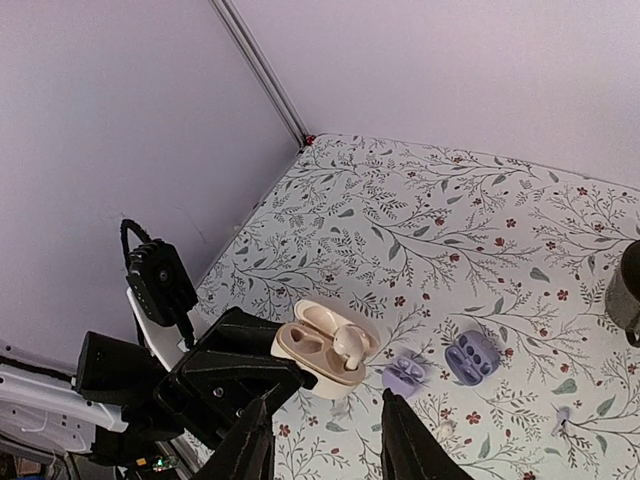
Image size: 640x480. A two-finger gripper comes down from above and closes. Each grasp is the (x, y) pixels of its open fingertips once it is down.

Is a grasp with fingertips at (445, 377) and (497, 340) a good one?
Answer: Yes

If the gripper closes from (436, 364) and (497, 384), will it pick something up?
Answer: No

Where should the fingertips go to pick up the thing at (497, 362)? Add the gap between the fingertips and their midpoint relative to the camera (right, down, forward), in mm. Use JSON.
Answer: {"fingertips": [[447, 379], [495, 339]], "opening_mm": 79, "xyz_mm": [188, 152, 378]}

